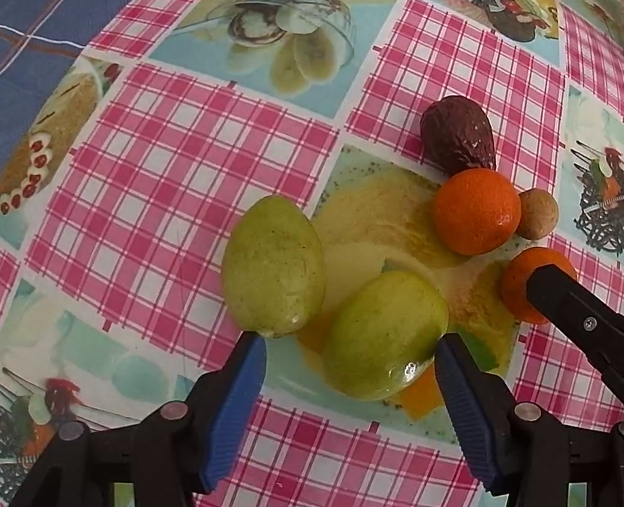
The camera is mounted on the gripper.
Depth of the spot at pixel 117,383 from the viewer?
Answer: about 5.5 in
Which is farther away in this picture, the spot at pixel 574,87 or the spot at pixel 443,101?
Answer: the spot at pixel 574,87
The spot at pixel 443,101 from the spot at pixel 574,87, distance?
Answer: about 5.5 in
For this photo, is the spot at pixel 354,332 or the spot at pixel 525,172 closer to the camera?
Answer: the spot at pixel 354,332
